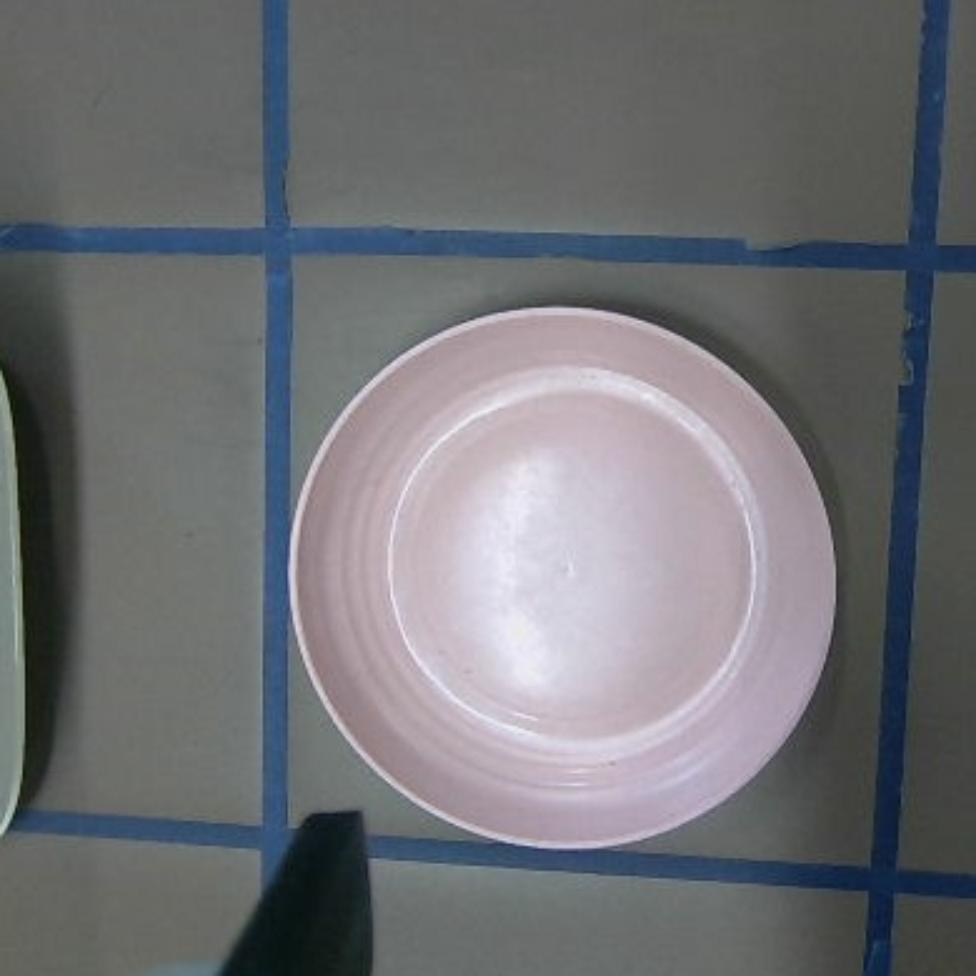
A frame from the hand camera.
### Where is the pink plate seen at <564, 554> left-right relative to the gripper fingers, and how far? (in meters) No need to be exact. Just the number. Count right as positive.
-0.04

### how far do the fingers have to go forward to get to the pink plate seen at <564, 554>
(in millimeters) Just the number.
289

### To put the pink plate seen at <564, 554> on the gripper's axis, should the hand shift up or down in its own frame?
down

